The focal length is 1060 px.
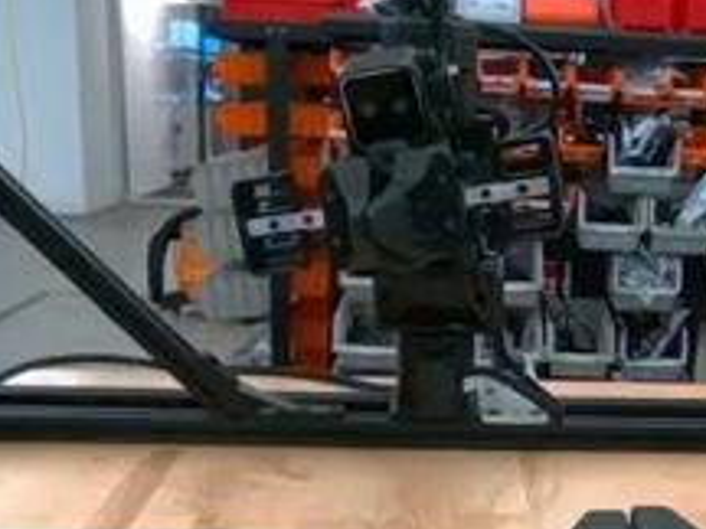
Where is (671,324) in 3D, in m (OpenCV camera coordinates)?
(0.699, 0.130, 2.251)

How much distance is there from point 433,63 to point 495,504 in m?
0.266

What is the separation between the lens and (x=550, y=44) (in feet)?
7.150

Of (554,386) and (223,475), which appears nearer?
(223,475)

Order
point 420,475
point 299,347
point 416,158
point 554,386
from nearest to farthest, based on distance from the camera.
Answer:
1. point 416,158
2. point 420,475
3. point 554,386
4. point 299,347

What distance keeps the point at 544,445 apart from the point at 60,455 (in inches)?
12.90

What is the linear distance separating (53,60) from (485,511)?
4797 millimetres

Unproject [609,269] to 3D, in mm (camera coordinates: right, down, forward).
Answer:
(554, 10, 2242)

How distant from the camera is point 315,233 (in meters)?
0.624

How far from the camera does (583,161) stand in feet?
7.301

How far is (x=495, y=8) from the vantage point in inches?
88.40

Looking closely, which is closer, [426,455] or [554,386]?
[426,455]

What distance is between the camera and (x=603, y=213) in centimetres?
223.3

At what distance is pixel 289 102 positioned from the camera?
2.625m

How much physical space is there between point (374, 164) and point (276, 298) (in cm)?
206.8

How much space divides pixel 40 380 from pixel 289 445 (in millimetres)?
231

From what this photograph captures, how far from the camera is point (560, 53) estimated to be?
2217 millimetres

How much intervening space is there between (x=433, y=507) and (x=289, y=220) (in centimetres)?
19.2

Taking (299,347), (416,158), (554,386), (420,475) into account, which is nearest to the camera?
(416,158)

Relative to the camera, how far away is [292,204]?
63.2 cm

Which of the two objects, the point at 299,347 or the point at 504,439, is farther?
the point at 299,347

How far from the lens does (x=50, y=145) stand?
16.850ft

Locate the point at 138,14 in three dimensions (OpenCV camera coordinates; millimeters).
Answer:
(-964, -1148, 5279)
